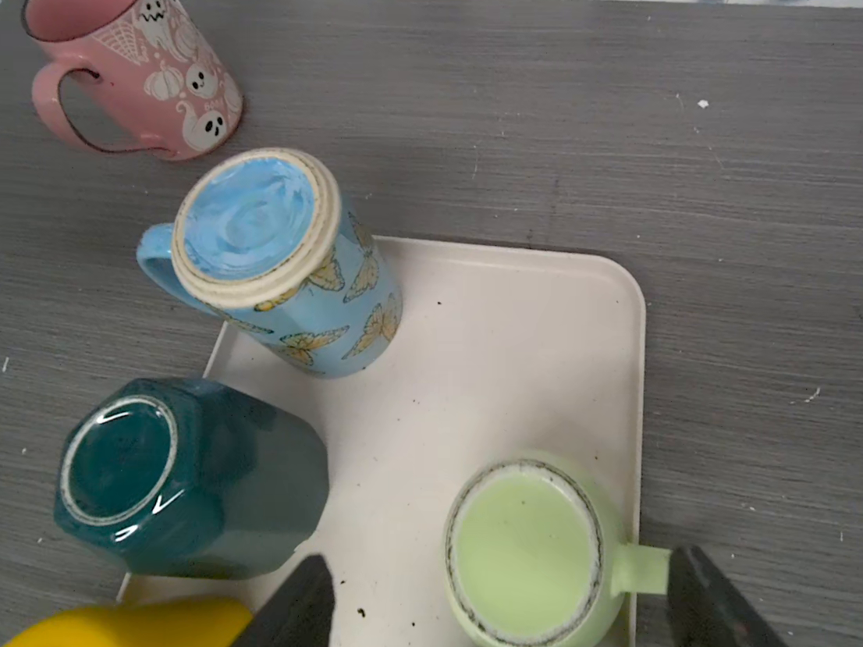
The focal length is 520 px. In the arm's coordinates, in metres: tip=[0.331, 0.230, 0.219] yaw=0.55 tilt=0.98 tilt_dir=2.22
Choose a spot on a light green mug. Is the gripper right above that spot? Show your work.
Light green mug: at (545, 568)
Going straight down, the gripper lands at: (545, 574)
Error right in the picture ≈ 0.000 m
Error up in the picture ≈ 0.001 m
Picture right, in the arm's axes = (cos(yaw), sin(yaw)) = (cos(0.55), sin(0.55)) = (0.853, 0.523)
Picture up, in the arm's axes = (-sin(yaw), cos(yaw)) = (-0.523, 0.853)
Move = error right × picture right + error up × picture up = 0.000 × (0.853, 0.523) + 0.001 × (-0.523, 0.853) = (-0.001, 0.001) m
New position = tip + move = (0.331, 0.230) + (-0.001, 0.001) = (0.330, 0.231) m
Length of the move = √((-0.001)² + 0.001²) = 0.001 m
Lined up (within 0.02 m)? 0.001 < 0.02, so yes
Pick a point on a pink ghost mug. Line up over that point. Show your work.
Pink ghost mug: at (150, 38)
Going straight down, the gripper lands at: (545, 574)
Error right in the picture ≈ -0.246 m
Error up in the picture ≈ 0.295 m
Picture right, in the arm's axes = (cos(yaw), sin(yaw)) = (cos(0.55), sin(0.55)) = (0.853, 0.523)
Picture up, in the arm's axes = (-sin(yaw), cos(yaw)) = (-0.523, 0.853)
Move = error right × picture right + error up × picture up = -0.246 × (0.853, 0.523) + 0.295 × (-0.523, 0.853) = (-0.364, 0.123) m
New position = tip + move = (0.331, 0.230) + (-0.364, 0.123) = (-0.033, 0.353) m
Length of the move = √((-0.364)² + 0.123²) = 0.384 m
Already lined up (within 0.02 m)? 0.384 ≥ 0.02, so no
